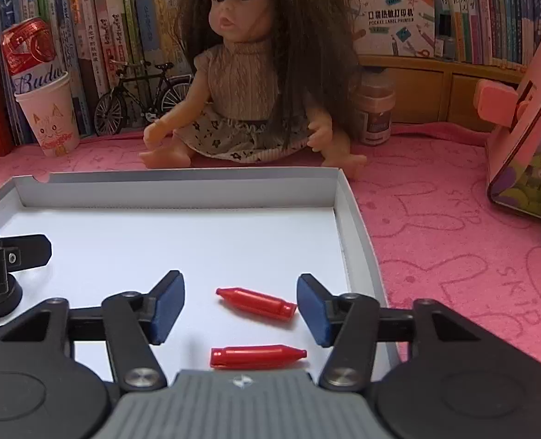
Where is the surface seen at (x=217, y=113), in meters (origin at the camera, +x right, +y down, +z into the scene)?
(-0.055, -0.111, 0.348)

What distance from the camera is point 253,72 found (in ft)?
1.003

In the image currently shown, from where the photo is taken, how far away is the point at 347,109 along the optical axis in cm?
31.4

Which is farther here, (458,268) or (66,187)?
(66,187)

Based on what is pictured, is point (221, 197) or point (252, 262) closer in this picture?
point (252, 262)

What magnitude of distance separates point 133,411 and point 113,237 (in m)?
0.217

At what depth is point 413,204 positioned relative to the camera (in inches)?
10.63

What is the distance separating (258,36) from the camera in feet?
0.921

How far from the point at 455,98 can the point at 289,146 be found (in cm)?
23.4

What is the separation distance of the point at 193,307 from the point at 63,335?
4.85 inches

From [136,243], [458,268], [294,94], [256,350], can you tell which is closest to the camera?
[256,350]

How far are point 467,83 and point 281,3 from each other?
0.259 m

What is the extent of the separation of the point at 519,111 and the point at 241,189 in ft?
0.843

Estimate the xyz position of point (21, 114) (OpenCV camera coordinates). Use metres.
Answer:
(-0.374, -0.154, 0.403)

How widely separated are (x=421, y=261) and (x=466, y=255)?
0.038 meters

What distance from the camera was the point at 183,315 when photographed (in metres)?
0.185

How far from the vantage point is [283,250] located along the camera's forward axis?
22.7 cm

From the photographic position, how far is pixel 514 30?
1.130 feet

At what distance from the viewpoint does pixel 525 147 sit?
219mm

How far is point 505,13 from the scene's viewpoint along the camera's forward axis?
0.332 metres

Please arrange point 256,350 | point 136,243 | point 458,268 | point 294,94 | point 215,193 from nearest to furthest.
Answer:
point 256,350 < point 458,268 < point 136,243 < point 215,193 < point 294,94

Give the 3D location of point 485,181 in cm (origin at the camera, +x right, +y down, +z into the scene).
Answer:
(21.8, -3.4, 29.8)

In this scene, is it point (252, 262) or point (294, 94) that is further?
point (294, 94)
